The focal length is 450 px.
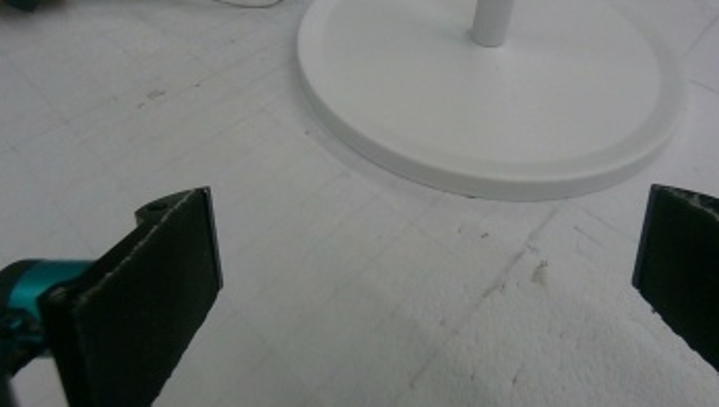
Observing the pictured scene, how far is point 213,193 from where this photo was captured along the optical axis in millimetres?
184

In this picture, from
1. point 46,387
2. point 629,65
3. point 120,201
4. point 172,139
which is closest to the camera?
point 46,387

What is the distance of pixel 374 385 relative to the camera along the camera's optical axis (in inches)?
5.34

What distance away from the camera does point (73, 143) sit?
0.20 metres

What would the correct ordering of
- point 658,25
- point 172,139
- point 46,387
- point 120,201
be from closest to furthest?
1. point 46,387
2. point 120,201
3. point 172,139
4. point 658,25

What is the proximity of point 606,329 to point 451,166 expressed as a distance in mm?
80

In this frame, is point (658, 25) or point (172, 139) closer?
point (172, 139)

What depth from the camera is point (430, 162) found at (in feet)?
0.60

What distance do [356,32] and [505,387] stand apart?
0.18 metres

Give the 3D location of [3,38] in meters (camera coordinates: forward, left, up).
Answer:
(0.258, 0.203, 0.094)

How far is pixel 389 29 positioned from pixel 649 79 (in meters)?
0.14

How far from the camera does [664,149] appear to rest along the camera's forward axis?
0.20m

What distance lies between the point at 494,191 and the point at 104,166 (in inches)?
6.52

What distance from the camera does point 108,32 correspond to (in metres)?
0.26

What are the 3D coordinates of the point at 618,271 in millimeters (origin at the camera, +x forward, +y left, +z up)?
(162, -96, -25)

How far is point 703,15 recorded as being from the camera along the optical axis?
277mm

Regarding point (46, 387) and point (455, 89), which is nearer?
point (46, 387)

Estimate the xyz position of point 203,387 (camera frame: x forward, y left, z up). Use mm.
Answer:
(137, 46, -55)

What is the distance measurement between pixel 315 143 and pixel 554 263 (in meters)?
0.11

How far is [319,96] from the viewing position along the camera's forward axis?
0.21 meters

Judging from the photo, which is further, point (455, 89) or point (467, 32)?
point (467, 32)

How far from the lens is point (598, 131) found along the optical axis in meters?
0.20
